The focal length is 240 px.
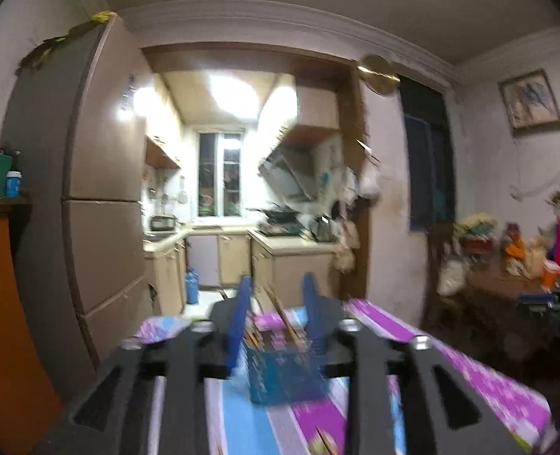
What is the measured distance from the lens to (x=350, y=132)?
1.51 meters

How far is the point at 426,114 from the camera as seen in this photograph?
1.66 meters

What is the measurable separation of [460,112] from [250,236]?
279.7cm

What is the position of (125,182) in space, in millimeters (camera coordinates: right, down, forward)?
(-651, -190, 836)

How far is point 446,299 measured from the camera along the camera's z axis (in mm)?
1417

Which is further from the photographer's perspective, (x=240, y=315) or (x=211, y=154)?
(x=211, y=154)

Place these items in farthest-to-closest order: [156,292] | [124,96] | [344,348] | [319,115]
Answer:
[319,115], [156,292], [124,96], [344,348]

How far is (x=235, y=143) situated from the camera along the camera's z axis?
3455 mm

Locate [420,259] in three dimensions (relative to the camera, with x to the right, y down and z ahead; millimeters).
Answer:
(1095, 254, 1603)

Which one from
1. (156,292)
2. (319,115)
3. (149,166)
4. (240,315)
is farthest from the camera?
(149,166)

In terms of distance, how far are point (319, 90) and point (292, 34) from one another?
507 mm

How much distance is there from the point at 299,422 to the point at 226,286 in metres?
2.86

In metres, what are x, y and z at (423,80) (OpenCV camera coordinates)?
(1.364, -1.380, 1.605)

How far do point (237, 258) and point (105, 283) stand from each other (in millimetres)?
2320

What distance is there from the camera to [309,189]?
2.29m

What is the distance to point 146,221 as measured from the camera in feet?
8.67

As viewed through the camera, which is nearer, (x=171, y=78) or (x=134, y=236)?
(x=134, y=236)

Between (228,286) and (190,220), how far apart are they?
110.4 centimetres

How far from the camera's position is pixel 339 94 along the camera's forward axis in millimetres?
1585

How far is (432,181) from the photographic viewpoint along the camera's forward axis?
170.1cm

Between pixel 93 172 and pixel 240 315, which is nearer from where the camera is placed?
pixel 240 315

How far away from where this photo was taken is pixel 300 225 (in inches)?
87.23

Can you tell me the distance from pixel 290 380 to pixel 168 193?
329.9cm
